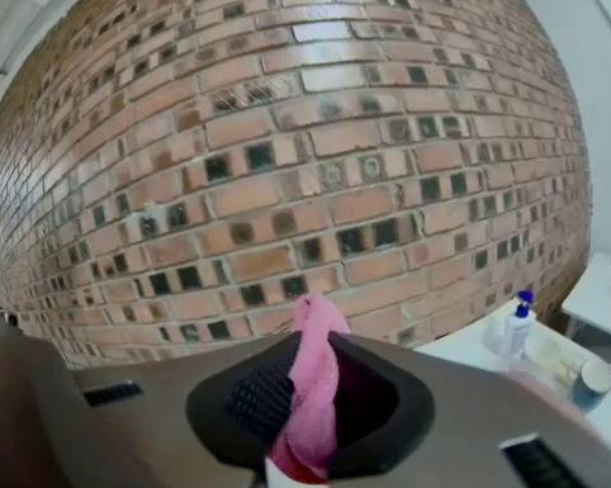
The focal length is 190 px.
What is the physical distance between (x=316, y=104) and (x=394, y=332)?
0.484 metres

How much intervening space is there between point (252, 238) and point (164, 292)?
23.4cm

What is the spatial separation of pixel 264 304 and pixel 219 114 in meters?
0.360

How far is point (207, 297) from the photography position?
351 millimetres

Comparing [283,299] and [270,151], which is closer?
[270,151]

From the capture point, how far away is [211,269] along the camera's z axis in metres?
0.340

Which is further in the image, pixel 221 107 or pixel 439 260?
pixel 439 260

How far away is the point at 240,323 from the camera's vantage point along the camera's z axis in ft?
1.195

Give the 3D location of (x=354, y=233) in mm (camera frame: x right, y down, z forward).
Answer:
(86, -18, 331)

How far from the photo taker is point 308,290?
0.351 meters

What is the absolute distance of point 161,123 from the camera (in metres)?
0.282

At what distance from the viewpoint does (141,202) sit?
0.311 m

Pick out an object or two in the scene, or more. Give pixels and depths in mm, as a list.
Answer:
- cloth (313, 387): 91 mm

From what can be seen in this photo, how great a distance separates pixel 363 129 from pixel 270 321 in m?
0.398

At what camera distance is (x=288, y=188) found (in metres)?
0.313

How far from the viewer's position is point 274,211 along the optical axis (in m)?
0.320

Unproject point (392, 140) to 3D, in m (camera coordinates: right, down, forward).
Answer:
(0.157, -0.188, 0.298)

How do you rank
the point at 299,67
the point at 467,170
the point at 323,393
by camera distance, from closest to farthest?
the point at 323,393
the point at 299,67
the point at 467,170
